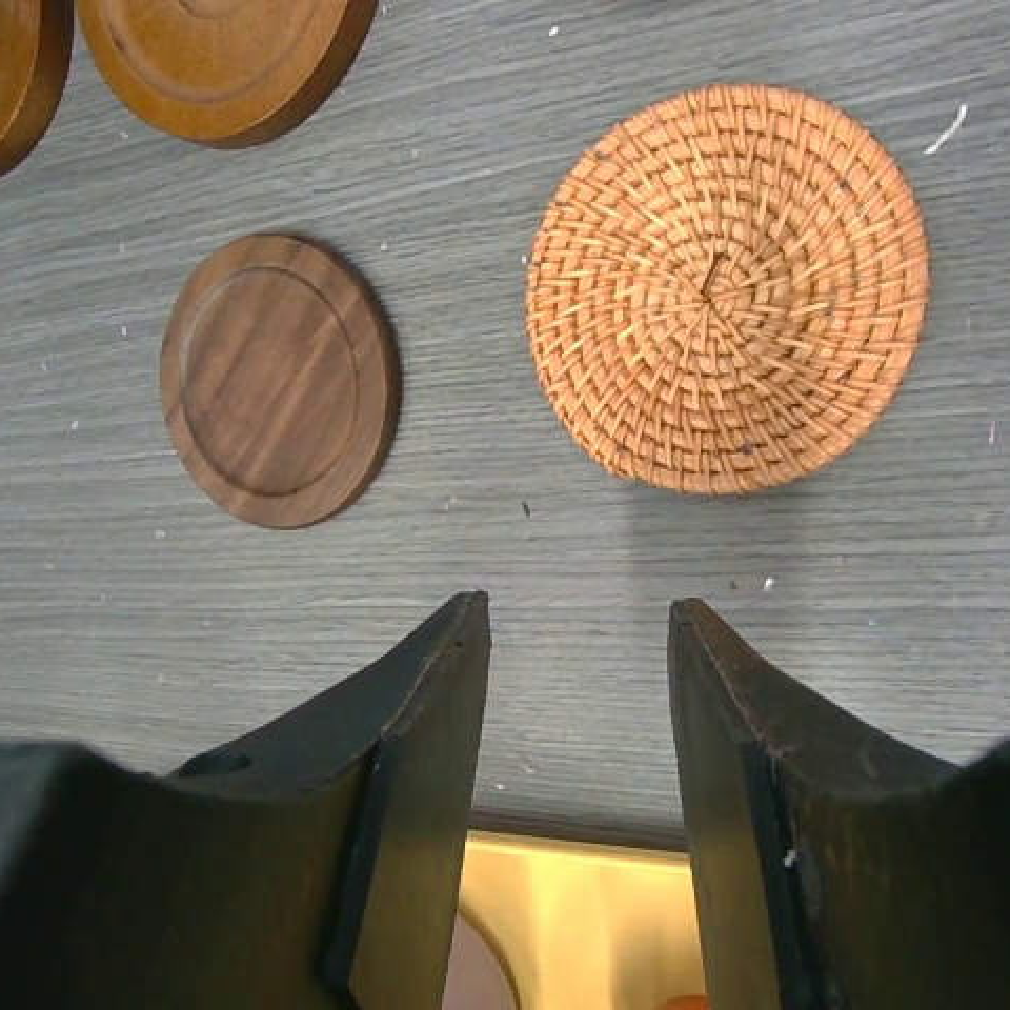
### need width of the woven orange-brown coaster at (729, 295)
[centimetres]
About 9.8 centimetres

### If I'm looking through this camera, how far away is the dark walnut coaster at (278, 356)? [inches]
About 9.9 inches

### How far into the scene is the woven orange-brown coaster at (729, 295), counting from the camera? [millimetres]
About 198 millimetres

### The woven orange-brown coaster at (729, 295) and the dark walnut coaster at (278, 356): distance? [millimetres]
About 138 millimetres

